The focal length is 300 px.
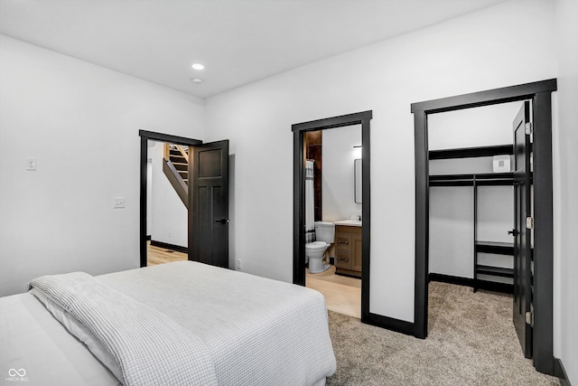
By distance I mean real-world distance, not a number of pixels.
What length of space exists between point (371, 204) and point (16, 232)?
133 inches

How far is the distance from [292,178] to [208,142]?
5.42ft

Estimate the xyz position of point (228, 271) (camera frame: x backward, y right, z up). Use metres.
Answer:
(-2.48, -0.50, -0.64)

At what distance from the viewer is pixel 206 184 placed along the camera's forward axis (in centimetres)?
427

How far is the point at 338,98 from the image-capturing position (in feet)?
10.6

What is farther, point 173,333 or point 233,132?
point 233,132

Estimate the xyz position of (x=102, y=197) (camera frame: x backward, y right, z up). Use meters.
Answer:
(-3.44, -2.11, -0.05)

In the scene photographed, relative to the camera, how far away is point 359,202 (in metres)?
5.17

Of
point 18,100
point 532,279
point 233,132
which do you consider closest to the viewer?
point 532,279

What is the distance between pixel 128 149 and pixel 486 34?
12.5ft

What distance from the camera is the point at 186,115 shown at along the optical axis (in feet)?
14.2

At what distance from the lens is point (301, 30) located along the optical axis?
275cm

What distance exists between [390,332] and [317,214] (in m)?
3.02

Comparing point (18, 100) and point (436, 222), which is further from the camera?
point (436, 222)

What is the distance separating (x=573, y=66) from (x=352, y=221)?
357 cm

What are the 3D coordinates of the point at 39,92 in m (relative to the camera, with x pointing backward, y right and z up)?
(-3.00, -2.47, 0.99)

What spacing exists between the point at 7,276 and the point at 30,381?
2440 millimetres

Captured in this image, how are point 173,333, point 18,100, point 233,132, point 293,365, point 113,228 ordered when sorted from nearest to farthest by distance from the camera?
point 173,333
point 293,365
point 18,100
point 113,228
point 233,132

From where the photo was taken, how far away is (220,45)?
3020 mm

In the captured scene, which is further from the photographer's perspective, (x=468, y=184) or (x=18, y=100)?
(x=468, y=184)

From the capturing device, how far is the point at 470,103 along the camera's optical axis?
247 centimetres

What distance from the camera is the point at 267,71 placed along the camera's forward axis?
366 cm

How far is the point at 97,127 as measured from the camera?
134 inches
